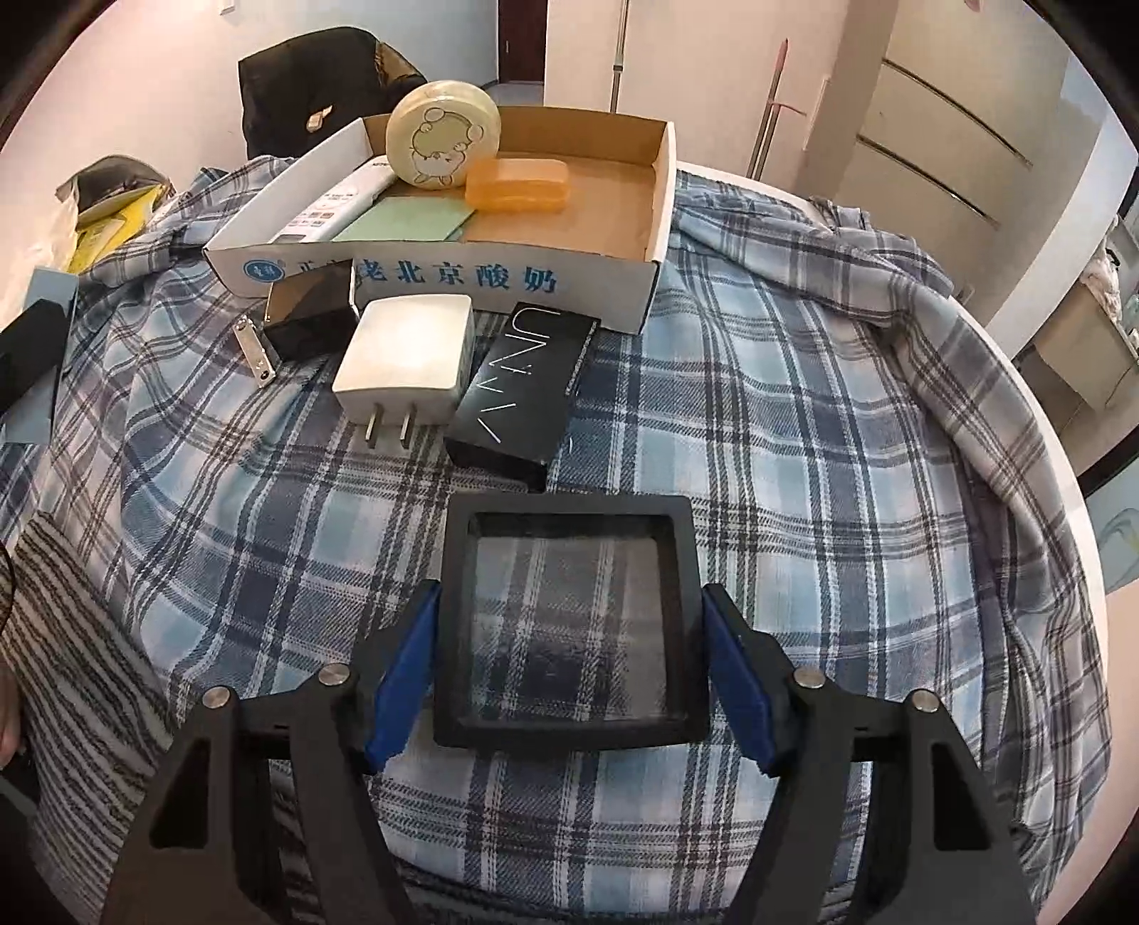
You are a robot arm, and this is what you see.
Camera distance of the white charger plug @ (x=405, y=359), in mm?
139 millimeters
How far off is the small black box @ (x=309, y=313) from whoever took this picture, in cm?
14.1 centimeters
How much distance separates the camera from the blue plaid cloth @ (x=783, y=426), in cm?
16.1 centimeters
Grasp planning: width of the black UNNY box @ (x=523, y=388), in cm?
3.4 centimeters
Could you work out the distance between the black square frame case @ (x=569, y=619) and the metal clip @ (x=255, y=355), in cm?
18.0 centimeters
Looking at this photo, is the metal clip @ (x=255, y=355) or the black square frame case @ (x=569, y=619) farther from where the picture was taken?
the metal clip
